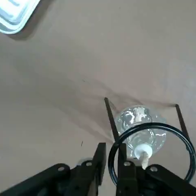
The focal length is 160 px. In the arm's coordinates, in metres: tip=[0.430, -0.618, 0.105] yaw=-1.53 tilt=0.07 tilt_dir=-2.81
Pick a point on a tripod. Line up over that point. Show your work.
Tripod: pixel (153, 141)
Where the gripper would land: (112, 151)
Offset right in the image: about 0.051 m
Offset up in the image: about -0.013 m (as if seen from straight overhead; perspective puts the point's pixel above the landing spot)
Image right, in the arm's axes = (cos(yaw), sin(yaw)) = (cos(-1.53), sin(-1.53)) = (0.041, -0.999)
Image up, in the arm's axes = (-sin(yaw), cos(yaw)) = (0.999, 0.041)
Move = offset right * image right + offset up * image up = 0.051 * (0.041, -0.999) + (-0.013) * (0.999, 0.041) = (-0.011, -0.051) m
New position = tip + move = (0.430, -0.618) + (-0.011, -0.051) = (0.419, -0.669) m
Distance to move = sqrt((-0.011)^2 + (-0.051)^2) = 0.052 m
Lined up before the move (within 0.02 m)? 0.052 >= 0.02, so no
